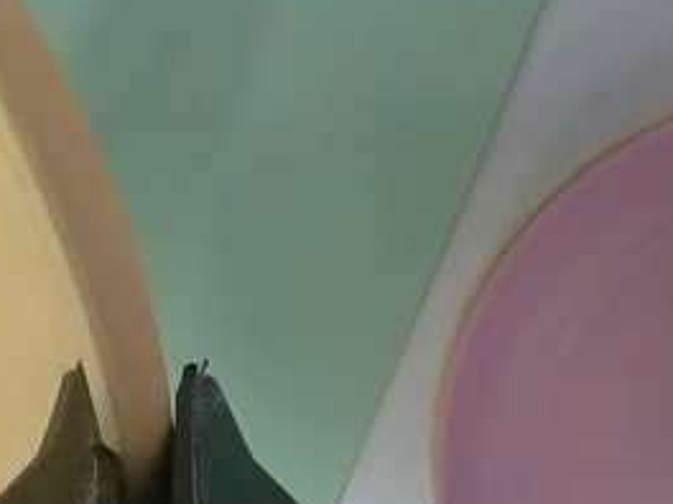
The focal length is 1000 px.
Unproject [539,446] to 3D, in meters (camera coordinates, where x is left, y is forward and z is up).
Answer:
(-0.056, 0.294, -0.055)

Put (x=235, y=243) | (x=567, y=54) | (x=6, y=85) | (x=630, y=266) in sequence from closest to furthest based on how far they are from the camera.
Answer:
(x=6, y=85) < (x=630, y=266) < (x=567, y=54) < (x=235, y=243)

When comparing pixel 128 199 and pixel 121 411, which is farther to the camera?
pixel 128 199

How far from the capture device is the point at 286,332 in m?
0.345

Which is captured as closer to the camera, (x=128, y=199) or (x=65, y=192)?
(x=65, y=192)

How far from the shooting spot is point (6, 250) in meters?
0.146

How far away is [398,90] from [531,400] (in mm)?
111

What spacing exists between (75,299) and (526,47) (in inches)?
9.73

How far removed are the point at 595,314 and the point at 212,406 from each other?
189mm

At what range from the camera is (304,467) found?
338 mm

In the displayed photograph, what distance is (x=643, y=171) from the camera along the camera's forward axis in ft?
0.921

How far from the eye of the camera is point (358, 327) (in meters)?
0.336

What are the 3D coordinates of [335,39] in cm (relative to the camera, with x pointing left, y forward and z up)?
(0.1, 34.8, 7.3)

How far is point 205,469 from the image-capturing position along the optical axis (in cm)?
10.2

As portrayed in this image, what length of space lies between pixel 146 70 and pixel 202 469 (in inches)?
11.66

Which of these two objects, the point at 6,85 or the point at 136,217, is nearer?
the point at 6,85

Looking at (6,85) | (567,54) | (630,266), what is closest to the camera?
(6,85)

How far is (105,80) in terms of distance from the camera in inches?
15.12

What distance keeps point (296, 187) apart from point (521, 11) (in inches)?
3.60

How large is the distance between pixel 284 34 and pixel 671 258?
151 millimetres

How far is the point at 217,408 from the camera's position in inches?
4.91

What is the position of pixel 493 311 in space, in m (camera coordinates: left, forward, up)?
(-0.043, 0.290, -0.017)

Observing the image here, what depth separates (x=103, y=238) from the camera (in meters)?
0.111
